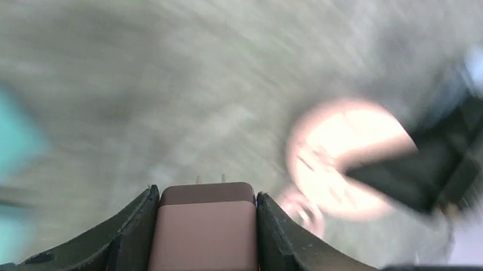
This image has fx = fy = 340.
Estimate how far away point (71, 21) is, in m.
0.18
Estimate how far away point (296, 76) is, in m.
0.30
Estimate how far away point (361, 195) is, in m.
0.29
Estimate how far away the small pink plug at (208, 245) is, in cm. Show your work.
Real span: about 3.6 cm
Edges: (151, 248), (257, 243)
Span in the image = sqrt((257 - 151)^2 + (248 - 243)^2) = 106 px
Distance = focal length * real span / span in the image = 340 * 3.6 / 106 = 11.5 cm
